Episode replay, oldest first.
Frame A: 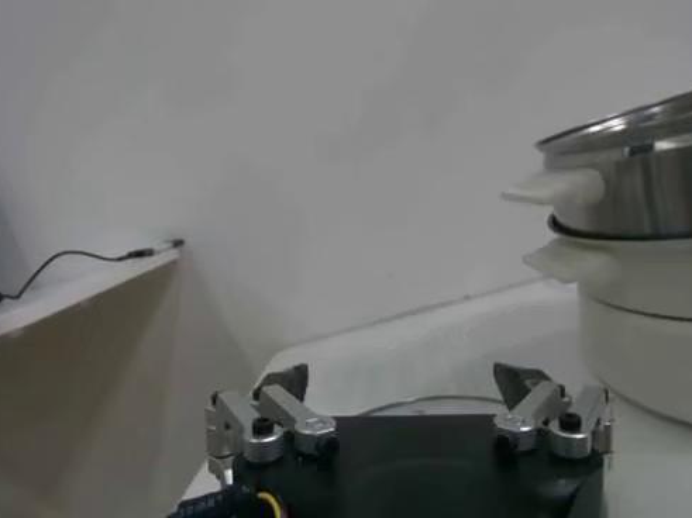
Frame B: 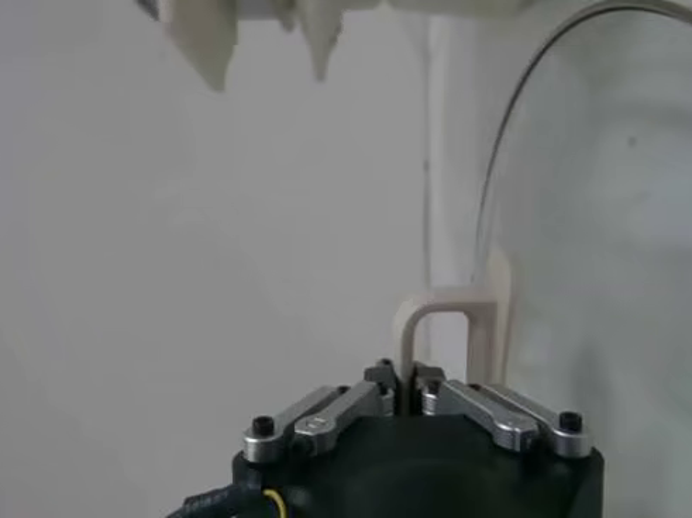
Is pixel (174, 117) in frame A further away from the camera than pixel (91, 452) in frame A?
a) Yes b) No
b
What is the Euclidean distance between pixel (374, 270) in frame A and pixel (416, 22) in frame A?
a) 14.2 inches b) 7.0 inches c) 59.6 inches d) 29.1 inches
a
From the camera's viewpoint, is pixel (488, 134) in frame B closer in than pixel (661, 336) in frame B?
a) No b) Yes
a
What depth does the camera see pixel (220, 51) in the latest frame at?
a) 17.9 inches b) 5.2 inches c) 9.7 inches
c
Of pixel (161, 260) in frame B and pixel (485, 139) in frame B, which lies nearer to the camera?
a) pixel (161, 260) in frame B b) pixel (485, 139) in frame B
b
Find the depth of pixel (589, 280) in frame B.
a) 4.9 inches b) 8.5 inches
b
